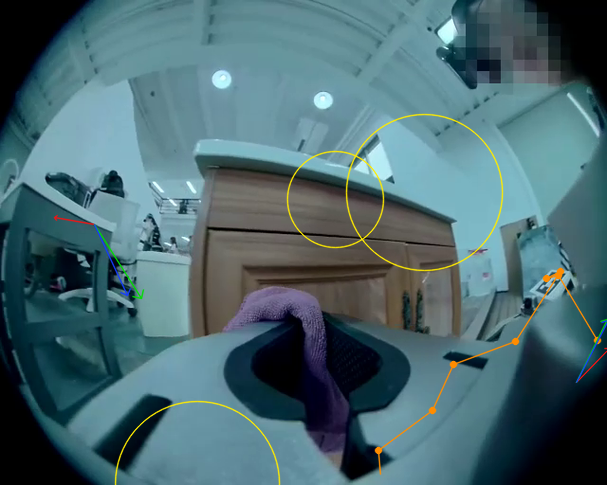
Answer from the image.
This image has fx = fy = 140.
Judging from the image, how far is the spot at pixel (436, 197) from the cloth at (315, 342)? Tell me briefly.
The distance is about 3252 mm.

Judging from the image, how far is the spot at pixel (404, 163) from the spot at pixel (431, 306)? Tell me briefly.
Best guess: 3728 mm.

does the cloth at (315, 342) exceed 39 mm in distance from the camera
yes

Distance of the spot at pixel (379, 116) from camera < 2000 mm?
no

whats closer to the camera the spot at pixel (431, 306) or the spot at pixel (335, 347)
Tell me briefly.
That would be the spot at pixel (335, 347).

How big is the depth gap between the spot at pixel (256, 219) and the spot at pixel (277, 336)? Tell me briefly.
Estimated 75 mm.

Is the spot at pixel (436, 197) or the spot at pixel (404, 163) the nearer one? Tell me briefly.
The spot at pixel (436, 197), I think.

